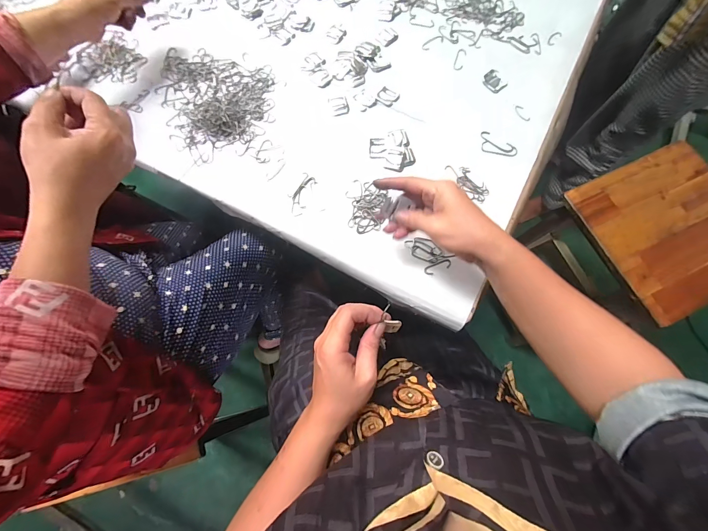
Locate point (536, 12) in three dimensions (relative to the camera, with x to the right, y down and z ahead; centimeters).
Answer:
(31.6, -43.7, 55.3)

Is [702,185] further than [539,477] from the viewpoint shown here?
Yes

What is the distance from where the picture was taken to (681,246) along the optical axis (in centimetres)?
59.3

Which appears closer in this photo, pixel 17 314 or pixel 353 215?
pixel 17 314

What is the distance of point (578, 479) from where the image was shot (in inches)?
8.94

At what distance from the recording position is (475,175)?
0.467 m

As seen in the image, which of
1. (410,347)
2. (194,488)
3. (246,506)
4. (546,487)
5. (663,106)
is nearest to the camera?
(546,487)

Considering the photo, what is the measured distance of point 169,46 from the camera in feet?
1.846

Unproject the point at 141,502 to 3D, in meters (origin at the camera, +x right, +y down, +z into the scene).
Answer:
(-0.739, 0.823, 1.110)

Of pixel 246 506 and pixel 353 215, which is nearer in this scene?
pixel 246 506

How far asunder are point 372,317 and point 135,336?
1.002 ft

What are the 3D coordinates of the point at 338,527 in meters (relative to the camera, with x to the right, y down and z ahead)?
(-0.010, 0.170, 0.207)

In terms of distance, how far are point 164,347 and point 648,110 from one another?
1078 mm

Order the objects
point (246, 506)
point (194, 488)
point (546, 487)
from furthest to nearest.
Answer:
point (194, 488), point (246, 506), point (546, 487)

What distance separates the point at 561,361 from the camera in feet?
1.009

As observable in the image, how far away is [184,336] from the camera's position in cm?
46.2

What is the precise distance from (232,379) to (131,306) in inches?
32.89

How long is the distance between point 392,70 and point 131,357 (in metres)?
0.563

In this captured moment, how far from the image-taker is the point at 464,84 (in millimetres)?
516

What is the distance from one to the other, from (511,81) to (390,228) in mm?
360

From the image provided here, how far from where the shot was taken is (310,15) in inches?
22.27

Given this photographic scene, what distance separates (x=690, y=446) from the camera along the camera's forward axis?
0.676 ft

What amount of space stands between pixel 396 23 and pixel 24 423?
2.296 feet
